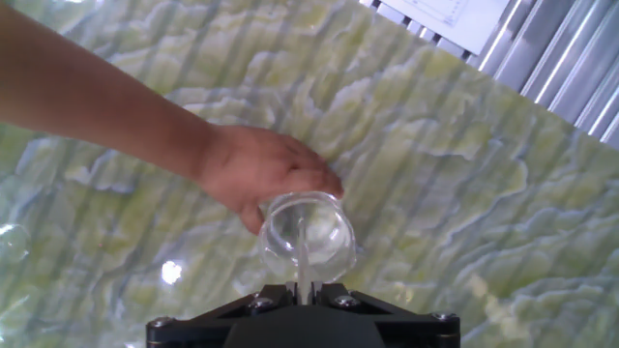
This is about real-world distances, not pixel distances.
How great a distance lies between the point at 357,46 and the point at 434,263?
287 millimetres

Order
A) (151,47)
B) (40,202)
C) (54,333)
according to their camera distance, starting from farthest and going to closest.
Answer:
(54,333) → (40,202) → (151,47)

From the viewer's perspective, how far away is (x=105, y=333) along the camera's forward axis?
56.7 centimetres

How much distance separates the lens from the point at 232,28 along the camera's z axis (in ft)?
1.629

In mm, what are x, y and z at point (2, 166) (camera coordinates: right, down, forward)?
(-368, -4, 520)

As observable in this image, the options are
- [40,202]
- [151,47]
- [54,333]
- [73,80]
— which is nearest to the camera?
[73,80]

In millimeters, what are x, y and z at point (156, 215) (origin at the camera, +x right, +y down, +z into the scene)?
(-191, 55, 538)

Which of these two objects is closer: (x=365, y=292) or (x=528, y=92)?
(x=528, y=92)

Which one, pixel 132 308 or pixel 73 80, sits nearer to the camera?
pixel 73 80

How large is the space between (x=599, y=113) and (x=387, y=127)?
257 millimetres

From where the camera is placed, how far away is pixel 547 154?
21.08 inches

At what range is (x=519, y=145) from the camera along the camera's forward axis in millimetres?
532

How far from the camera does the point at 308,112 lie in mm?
518

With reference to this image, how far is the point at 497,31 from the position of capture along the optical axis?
0.506 m

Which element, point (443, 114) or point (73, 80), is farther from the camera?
point (443, 114)

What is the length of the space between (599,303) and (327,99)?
450 millimetres

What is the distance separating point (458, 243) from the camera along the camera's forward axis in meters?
0.556

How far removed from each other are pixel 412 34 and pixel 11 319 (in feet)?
2.010

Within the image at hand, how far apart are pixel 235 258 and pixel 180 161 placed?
0.652ft

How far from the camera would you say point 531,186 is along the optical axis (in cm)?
54.3

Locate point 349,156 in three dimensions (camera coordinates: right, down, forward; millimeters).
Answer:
(45, -17, 529)

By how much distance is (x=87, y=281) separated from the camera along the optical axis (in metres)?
0.552

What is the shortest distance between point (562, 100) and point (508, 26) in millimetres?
111
